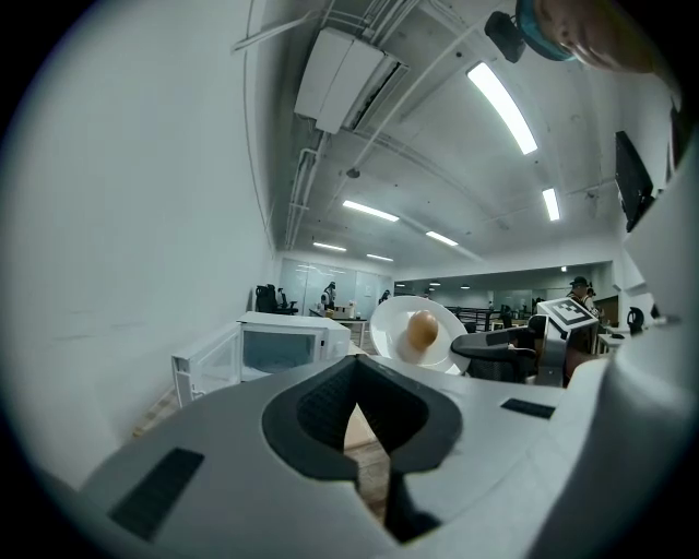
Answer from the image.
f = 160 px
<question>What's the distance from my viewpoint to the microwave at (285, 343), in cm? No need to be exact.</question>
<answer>60 centimetres</answer>
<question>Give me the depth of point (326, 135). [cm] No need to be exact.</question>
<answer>147 centimetres</answer>
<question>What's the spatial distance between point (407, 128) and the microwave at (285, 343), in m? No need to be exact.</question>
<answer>2.74 metres</answer>
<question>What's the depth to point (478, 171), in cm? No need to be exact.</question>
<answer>211 centimetres</answer>
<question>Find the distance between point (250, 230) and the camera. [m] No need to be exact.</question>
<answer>1.68 metres</answer>
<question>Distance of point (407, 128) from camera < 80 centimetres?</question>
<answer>No</answer>
